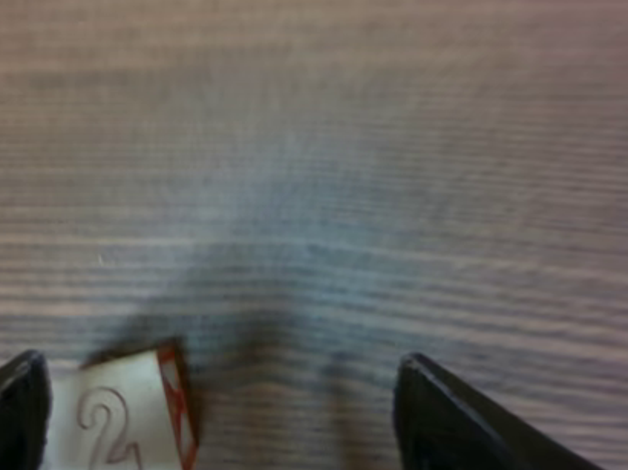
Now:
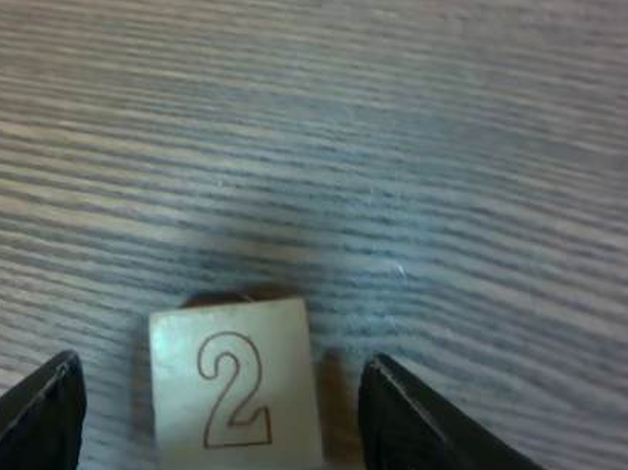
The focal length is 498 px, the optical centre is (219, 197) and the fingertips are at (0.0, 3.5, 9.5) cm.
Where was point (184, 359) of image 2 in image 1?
[69, 414]
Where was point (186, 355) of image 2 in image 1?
[70, 412]
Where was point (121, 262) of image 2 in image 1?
[25, 339]
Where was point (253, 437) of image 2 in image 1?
[127, 468]
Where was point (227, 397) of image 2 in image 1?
[103, 440]
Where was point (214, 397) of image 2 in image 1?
[93, 442]
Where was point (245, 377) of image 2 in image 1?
[115, 421]
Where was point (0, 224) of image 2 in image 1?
out of view
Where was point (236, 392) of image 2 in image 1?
[109, 435]
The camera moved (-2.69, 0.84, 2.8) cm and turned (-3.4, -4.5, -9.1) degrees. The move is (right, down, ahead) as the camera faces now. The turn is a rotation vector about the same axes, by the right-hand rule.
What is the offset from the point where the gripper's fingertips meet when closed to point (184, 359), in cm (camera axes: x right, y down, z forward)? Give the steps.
In image 1: (69, 414)
Lens distortion: small
Without the rotation = (69, 414) rotated by (3.4, 4.5, 9.1) degrees = (85, 353)
Shift in x = 85 - 184 = -99 px
Pixels from centre = 85 - 219 = -134 px
Depth = (focal length * move right - pixels from centre * move ahead) / shift = (498 * (-2.69) - (-134) * 2.8) / (-99) = (-1339.62 - (-375.2)) / (-99) = -964.42 / (-99) = 9.7 cm
Right of the camera = (x - centre x) * depth / focal length = (184 - 219) * 9.7 / 498 = -0.7 cm
Down from the camera = (y - centre y) * depth / focal length = (359 - 197) * 9.7 / 498 = 3.2 cm
Offset = (right, down, depth) - fingertips = (-0.7, 3.2, 9.7) - (0.0, 3.5, 9.5) = (-0.7, -0.3, 0.2) cm
Between the fingers? yes
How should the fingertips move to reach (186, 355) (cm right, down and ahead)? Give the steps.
In image 1: (70, 412)
Lens distortion: small
Without the rotation = (70, 412) rotated by (3.4, 4.5, 9.1) degrees = (86, 352)
Shift in x = 86 - 186 = -100 px
Pixels from centre = 86 - 219 = -133 px
Depth = (focal length * move right - pixels from centre * move ahead) / shift = (498 * (-2.69) - (-133) * 2.8) / (-100) = (-1339.62 - (-372.4)) / (-100) = -967.22 / (-100) = 9.7 cm
Right of the camera = (x - centre x) * depth / focal length = (186 - 219) * 9.7 / 498 = -0.6 cm
Down from the camera = (y - centre y) * depth / focal length = (355 - 197) * 9.7 / 498 = 3.1 cm
Offset = (right, down, depth) - fingertips = (-0.6, 3.1, 9.7) - (0.0, 3.5, 9.5) = (-0.6, -0.4, 0.2) cm
Between the fingers? yes
